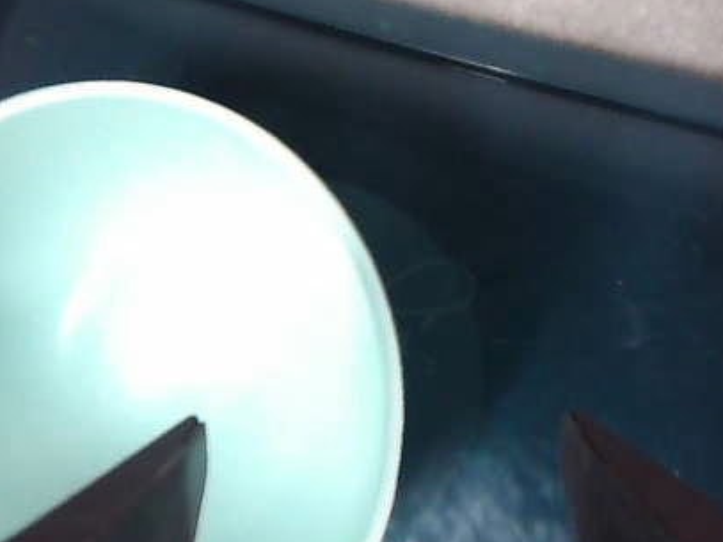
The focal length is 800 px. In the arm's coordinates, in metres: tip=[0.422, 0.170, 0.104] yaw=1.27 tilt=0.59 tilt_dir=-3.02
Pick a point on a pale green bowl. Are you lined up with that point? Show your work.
Pale green bowl: at (103, 263)
Where the gripper would land: (401, 436)
Offset right in the picture ≈ -0.085 m
Offset up in the picture ≈ 0.037 m
Picture right, in the arm's axes = (cos(yaw), sin(yaw)) = (cos(1.27), sin(1.27)) = (0.296, 0.955)
Picture up, in the arm's axes = (-sin(yaw), cos(yaw)) = (-0.955, 0.296)
Move = offset right × picture right + offset up × picture up = -0.085 × (0.296, 0.955) + 0.037 × (-0.955, 0.296) = (-0.060, -0.070) m
Goal = tip + move = (0.422, 0.170) + (-0.060, -0.070) = (0.362, 0.100) m
Length of the move = √((-0.060)² + (-0.070)²) = 0.092 m
Lined up (within 0.02 m)? 0.092 ≥ 0.02, so no
